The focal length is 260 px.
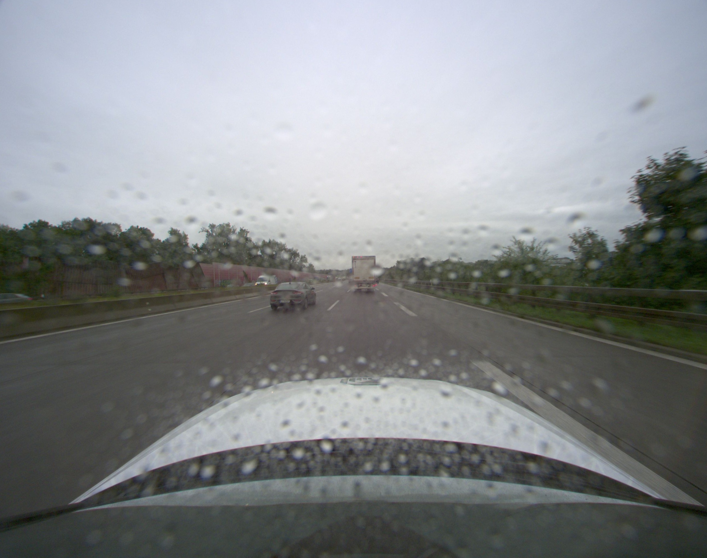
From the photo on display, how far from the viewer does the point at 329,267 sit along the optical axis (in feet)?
91.2

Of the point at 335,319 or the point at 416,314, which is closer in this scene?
the point at 335,319

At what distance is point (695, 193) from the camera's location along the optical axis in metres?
8.41

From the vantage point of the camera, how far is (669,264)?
33.4 feet

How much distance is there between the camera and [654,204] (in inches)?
372

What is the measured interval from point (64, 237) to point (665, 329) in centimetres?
8818

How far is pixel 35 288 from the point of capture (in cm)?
2545

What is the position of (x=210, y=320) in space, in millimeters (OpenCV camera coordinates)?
(-5768, 1680, 10339)

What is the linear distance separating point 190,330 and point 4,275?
97.7 feet

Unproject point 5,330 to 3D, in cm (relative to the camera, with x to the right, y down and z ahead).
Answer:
(-1018, 151, 763)

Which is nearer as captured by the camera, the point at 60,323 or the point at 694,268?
the point at 60,323

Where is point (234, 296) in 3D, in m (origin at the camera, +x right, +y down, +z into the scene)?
(-9.98, 1.53, 21.35)

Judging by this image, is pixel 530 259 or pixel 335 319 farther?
pixel 530 259

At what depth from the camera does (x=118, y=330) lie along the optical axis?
8.74 m

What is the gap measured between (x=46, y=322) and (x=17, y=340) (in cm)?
158

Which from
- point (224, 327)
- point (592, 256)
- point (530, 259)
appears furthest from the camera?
point (530, 259)

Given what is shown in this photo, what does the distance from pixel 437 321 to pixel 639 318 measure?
4884 mm

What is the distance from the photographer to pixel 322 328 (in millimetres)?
8169

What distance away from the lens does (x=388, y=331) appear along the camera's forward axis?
7.63m

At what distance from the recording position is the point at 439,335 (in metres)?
6.88

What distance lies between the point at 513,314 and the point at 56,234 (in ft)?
279

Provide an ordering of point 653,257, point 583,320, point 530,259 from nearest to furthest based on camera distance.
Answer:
point 583,320 → point 653,257 → point 530,259

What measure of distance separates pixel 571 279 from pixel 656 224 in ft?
11.3
